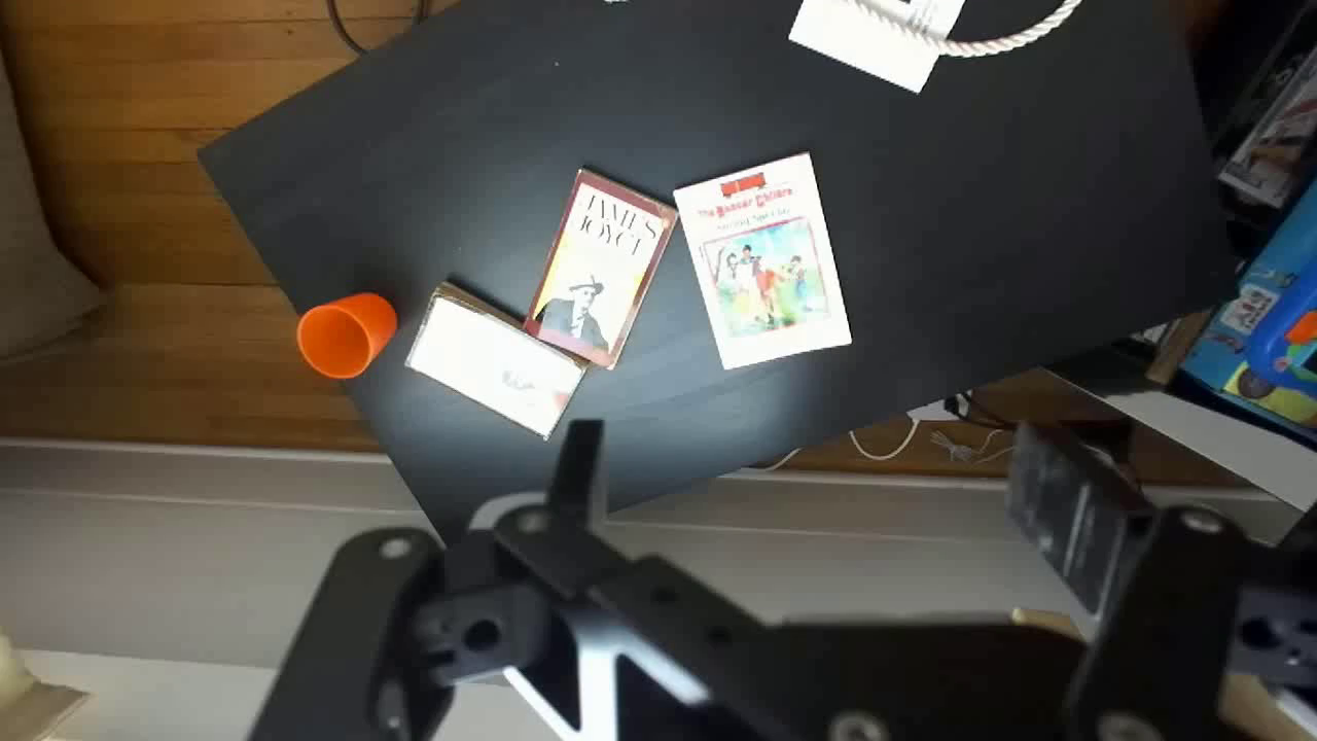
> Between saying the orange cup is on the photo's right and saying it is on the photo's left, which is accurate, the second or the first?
the second
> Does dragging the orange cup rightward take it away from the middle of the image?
no
